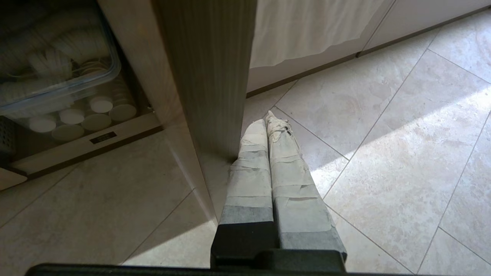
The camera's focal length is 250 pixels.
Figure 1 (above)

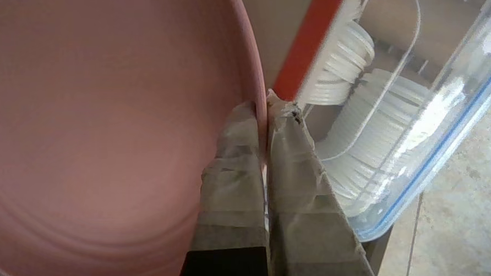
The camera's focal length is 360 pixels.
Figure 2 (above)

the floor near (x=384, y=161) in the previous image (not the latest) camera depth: 0.889 m
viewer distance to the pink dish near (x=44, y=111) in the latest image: 0.167 m
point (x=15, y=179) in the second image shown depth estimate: 0.168 m
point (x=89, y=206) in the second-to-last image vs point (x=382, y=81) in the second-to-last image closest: point (x=89, y=206) in the second-to-last image
